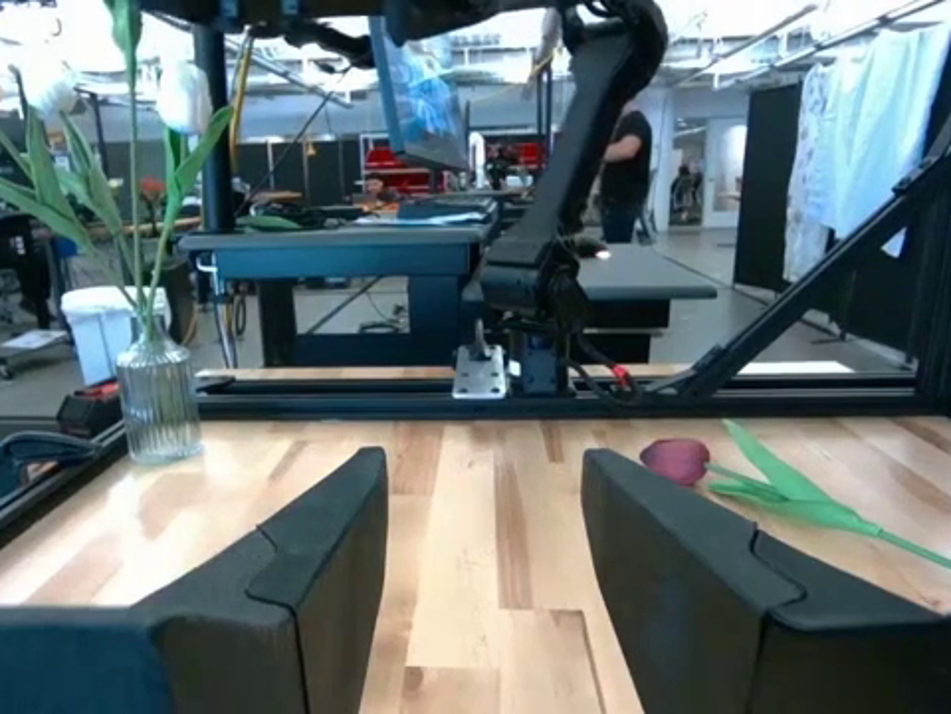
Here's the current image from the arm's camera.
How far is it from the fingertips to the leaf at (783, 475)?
38.2cm
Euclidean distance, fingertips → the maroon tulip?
39.2cm
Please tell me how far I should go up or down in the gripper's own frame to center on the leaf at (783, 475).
down by 15.5cm
